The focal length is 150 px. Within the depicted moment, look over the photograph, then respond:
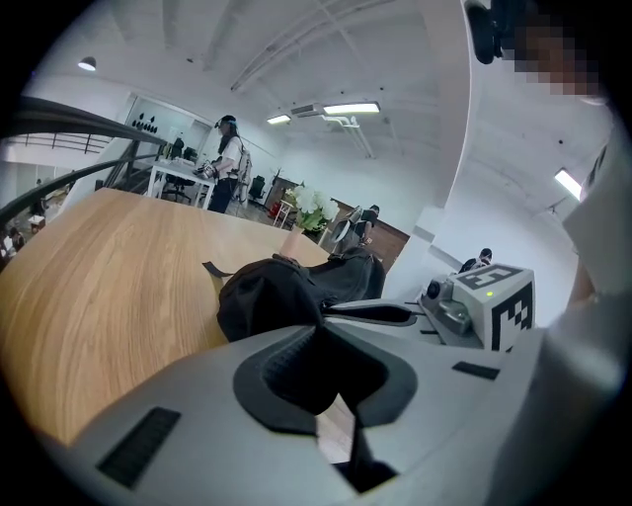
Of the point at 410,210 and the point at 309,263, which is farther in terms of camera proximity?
the point at 410,210

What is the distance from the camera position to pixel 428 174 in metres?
2.425

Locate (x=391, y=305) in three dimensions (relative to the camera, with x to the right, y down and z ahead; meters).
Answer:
(0.080, 0.058, 0.143)

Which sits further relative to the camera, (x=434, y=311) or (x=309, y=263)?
(x=309, y=263)

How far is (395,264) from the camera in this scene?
268.1 centimetres

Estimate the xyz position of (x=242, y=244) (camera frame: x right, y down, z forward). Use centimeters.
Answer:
(-26.0, -2.4, 49.2)

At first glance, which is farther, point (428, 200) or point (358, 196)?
point (358, 196)

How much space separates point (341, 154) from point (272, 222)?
2.703 m

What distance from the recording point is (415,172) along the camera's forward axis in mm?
2578

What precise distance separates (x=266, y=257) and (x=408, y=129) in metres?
3.413

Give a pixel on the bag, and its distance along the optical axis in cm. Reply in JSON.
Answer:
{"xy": [287, 292], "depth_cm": 12.0}

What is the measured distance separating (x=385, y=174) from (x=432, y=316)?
3.642m

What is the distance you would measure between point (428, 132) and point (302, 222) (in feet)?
10.387

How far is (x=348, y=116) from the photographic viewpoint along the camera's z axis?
219.6 centimetres

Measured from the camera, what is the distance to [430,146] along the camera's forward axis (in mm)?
2158

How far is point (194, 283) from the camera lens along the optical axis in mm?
241

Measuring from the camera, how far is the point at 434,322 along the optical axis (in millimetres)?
102

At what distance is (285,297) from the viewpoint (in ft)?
0.394
